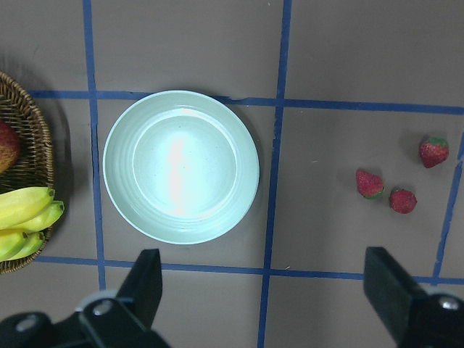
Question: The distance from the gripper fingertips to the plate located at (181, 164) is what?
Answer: roughly 29.5 cm

